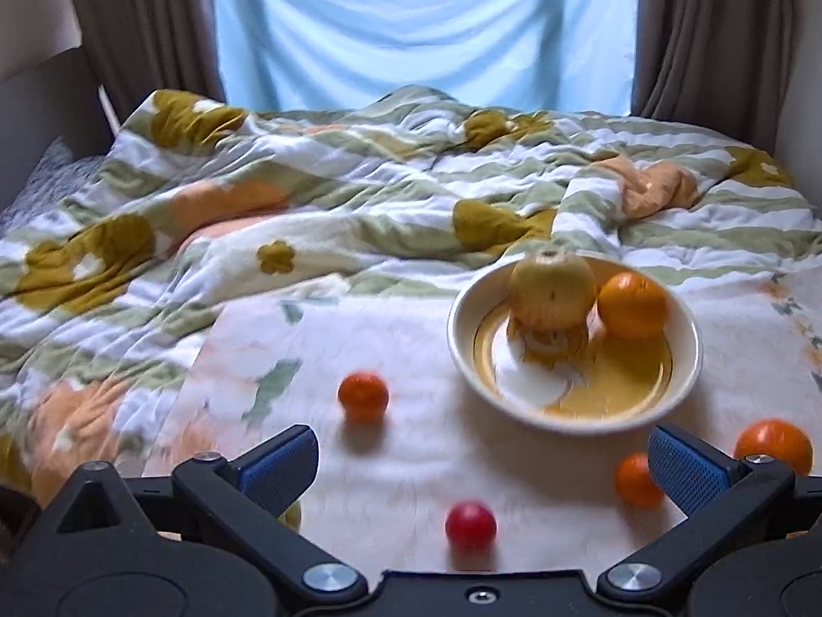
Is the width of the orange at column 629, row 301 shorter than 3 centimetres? no
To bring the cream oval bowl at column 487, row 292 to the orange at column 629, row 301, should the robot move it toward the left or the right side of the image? right
